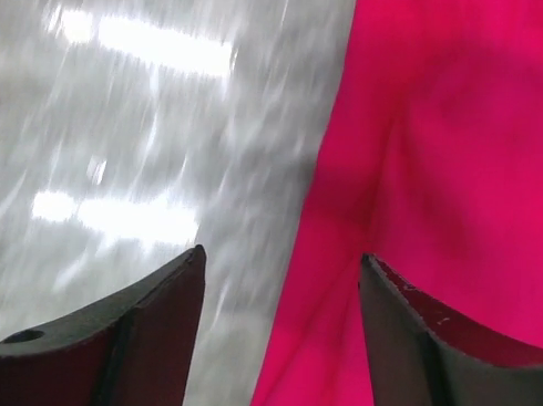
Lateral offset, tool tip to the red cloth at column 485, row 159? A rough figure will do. Right by 93 mm
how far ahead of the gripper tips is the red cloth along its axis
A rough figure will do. About 68 mm
